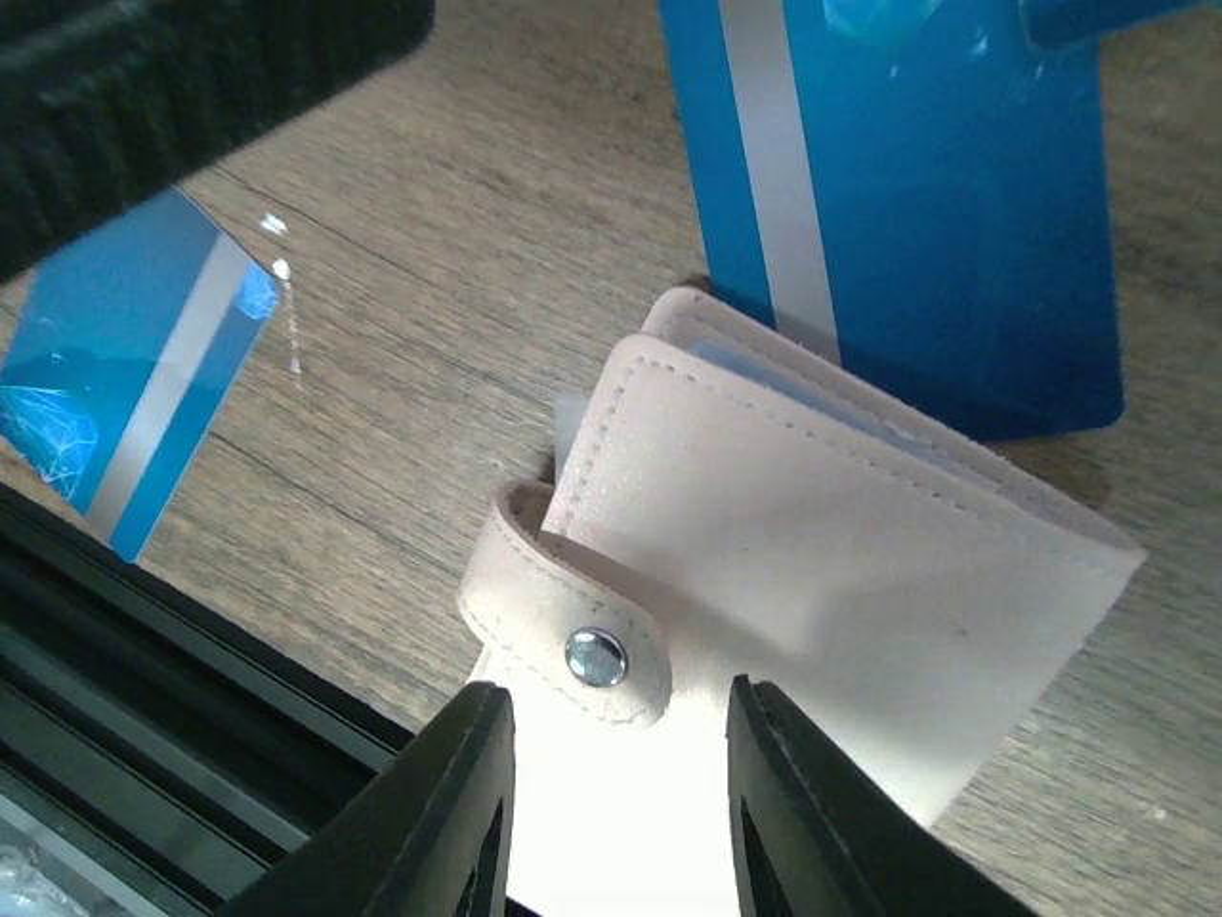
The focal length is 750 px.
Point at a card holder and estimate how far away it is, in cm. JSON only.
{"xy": [757, 516], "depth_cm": 10.2}
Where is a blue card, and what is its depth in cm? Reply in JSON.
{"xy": [142, 323], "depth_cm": 15.8}
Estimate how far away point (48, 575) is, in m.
0.20
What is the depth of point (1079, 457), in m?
0.11
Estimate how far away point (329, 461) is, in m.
0.15
